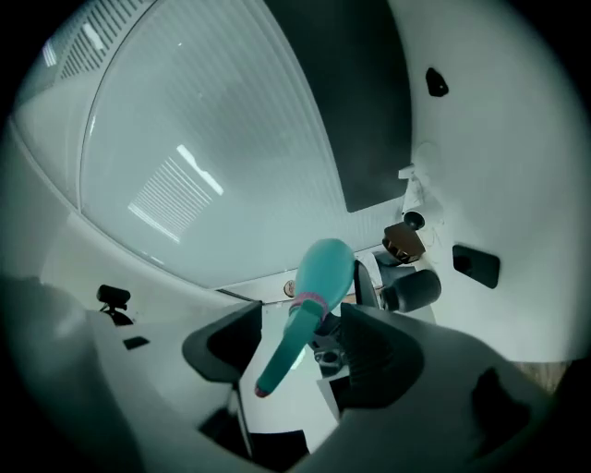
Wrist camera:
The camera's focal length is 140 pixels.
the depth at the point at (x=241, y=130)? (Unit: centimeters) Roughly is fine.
30 cm or so.
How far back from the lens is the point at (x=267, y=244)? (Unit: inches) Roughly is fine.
I'd say 27 in.
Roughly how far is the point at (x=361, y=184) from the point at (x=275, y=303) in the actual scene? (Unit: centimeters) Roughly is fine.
200 cm or so.
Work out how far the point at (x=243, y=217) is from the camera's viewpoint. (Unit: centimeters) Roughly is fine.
The point at (x=243, y=217) sits about 54 cm away.
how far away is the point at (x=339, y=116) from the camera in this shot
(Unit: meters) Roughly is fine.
Looks like 0.26 m.
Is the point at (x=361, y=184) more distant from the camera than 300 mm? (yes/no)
yes
